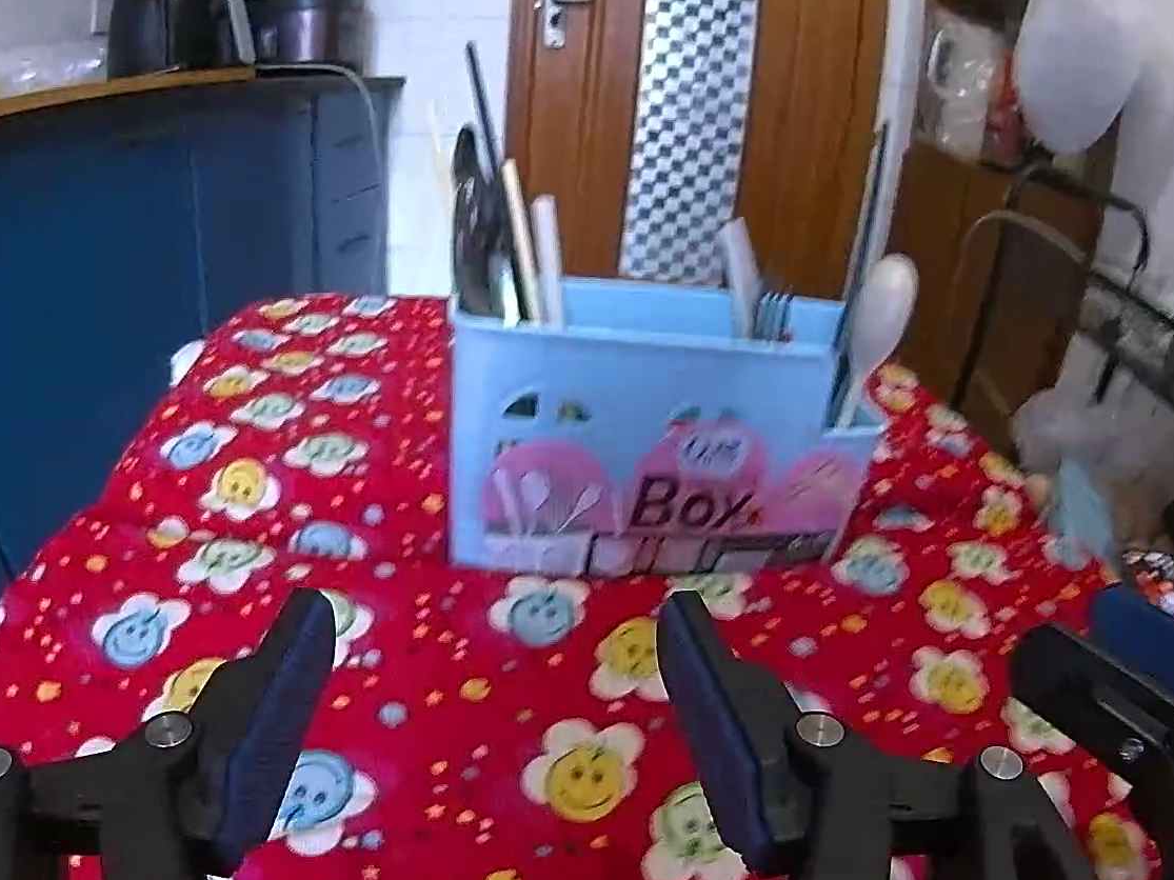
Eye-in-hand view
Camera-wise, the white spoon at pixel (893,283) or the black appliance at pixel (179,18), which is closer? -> The closer one is the white spoon.
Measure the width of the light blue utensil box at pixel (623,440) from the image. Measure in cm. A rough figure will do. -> Approximately 13 cm.
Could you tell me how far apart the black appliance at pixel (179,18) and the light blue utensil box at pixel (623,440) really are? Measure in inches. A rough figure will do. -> Roughly 45 in in a straight line.
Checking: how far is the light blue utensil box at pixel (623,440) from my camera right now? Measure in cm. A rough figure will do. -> About 24 cm.
